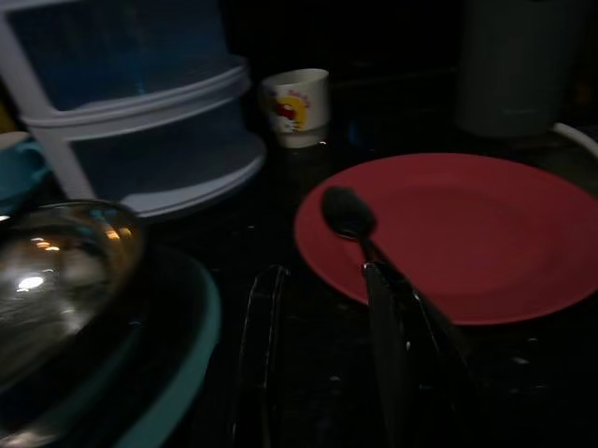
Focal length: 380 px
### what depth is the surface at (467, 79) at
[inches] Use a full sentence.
The surface at (467, 79) sits 16.7 in from the camera.

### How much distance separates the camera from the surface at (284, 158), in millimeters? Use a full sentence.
The depth of the surface at (284, 158) is 465 mm.

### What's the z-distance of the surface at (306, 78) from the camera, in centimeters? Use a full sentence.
The z-distance from the camera to the surface at (306, 78) is 48.8 cm.

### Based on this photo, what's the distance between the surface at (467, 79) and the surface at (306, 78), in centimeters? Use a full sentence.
Between the surface at (467, 79) and the surface at (306, 78), the distance is 19.3 cm.

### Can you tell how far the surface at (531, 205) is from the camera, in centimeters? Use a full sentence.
The camera sees the surface at (531, 205) at a depth of 30.8 cm.

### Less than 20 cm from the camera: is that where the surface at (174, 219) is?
no

